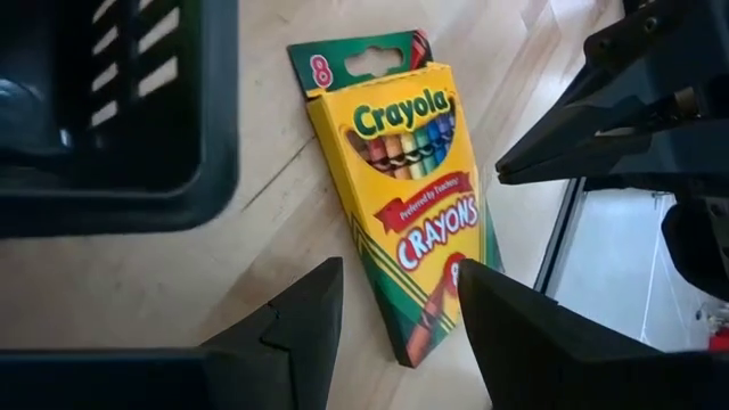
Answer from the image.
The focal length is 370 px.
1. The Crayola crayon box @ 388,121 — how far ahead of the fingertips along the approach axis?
About 3.3 cm.
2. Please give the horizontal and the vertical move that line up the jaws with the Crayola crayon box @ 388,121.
Shift it 0.3 cm left and 4.0 cm up.
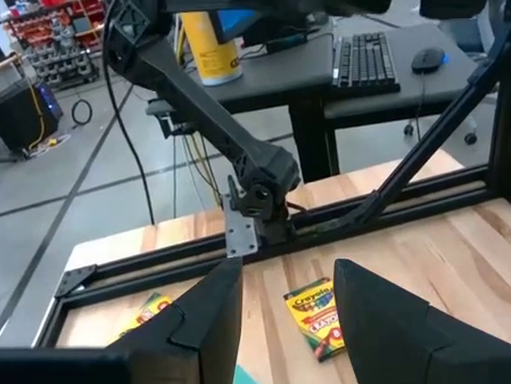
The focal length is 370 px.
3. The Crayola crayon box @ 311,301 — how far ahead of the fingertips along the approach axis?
About 32.6 cm.
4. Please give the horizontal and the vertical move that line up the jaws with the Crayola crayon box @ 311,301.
Shift it 6.4 cm right and 23.0 cm down.
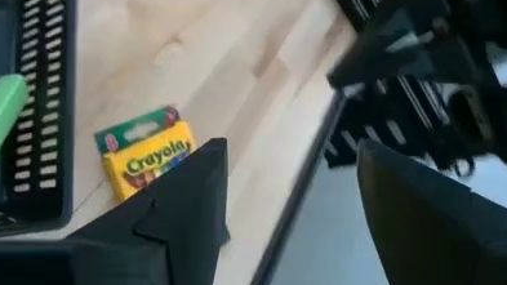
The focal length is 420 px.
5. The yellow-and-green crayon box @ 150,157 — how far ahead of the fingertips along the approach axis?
About 15.9 cm.
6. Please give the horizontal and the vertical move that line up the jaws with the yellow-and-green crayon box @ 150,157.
Shift it 8.4 cm left and 9.3 cm down.
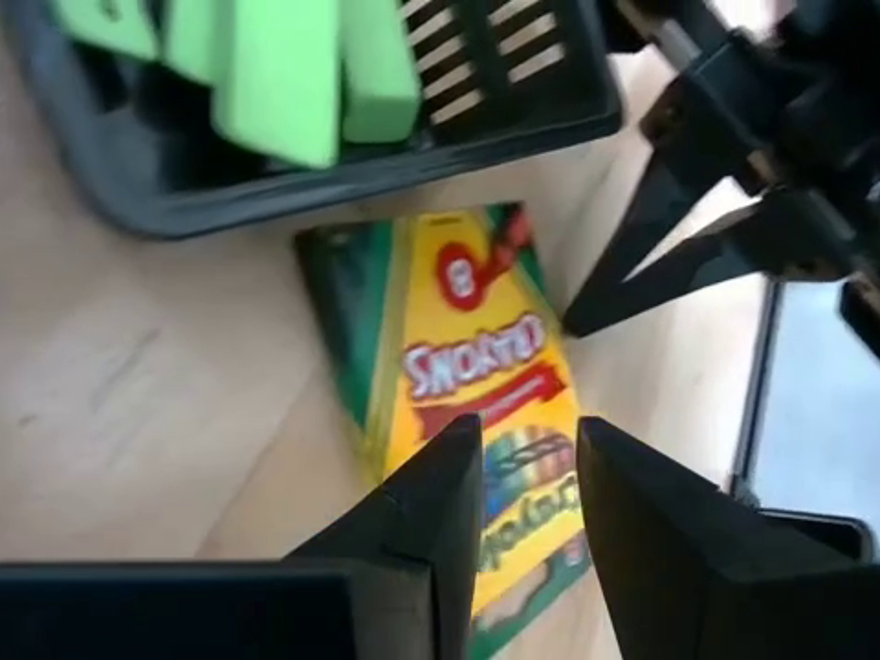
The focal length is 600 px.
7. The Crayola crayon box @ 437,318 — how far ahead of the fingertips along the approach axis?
About 4.2 cm.
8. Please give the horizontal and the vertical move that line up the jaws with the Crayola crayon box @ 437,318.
Shift it 2.0 cm left and 1.0 cm up.
